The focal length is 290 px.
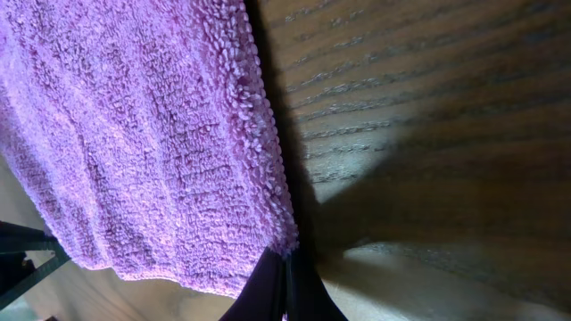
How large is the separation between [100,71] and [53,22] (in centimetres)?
3.8

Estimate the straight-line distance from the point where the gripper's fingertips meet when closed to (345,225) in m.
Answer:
0.028

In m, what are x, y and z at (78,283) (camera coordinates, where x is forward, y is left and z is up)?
(0.308, 0.219, -0.133)

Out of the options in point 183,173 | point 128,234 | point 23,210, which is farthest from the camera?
point 23,210

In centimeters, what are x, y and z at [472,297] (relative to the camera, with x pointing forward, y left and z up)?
(6.7, -4.4, -3.2)

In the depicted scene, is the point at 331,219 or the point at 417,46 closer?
the point at 417,46

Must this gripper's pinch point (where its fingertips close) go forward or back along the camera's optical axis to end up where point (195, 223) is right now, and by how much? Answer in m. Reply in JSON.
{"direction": "forward", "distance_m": 0.025}

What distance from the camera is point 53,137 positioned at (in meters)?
0.175

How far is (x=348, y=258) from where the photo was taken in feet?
0.276

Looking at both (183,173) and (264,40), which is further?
(183,173)

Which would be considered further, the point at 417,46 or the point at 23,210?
the point at 23,210

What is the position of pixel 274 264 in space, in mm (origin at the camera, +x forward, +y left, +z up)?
(76, 2, -28)

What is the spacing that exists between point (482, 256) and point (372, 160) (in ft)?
0.102

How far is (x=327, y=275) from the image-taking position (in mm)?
91

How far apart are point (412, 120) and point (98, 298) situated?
1.088 ft

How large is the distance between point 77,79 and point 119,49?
0.041 meters

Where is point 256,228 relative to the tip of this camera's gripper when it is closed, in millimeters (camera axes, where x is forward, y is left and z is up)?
(3, 9, 11)

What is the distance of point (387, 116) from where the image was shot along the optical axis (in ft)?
0.211

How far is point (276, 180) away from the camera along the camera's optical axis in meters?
0.085

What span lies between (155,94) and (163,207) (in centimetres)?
5.1

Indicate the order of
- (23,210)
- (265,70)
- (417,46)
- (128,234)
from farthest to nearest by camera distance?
1. (23,210)
2. (128,234)
3. (265,70)
4. (417,46)

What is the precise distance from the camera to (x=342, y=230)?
82mm

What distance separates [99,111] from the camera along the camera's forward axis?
134mm

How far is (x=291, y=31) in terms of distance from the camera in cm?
7.1

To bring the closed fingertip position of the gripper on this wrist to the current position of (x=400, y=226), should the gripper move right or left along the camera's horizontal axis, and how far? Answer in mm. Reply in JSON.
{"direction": "right", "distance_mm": 29}

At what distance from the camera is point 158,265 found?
0.491 ft

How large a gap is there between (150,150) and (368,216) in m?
0.093
